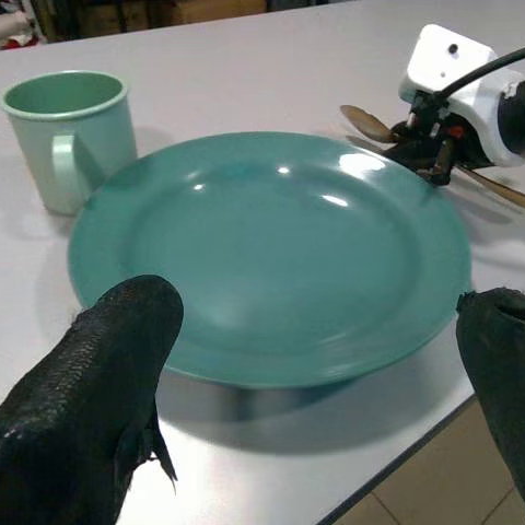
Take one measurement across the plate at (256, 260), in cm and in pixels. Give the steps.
Actual size ≈ 21.8 cm
Edges: (69, 260), (469, 260)
Size in pixels = 469 − 69 = 400 px
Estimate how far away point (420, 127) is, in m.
0.31
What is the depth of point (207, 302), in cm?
24.6
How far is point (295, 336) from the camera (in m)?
0.23
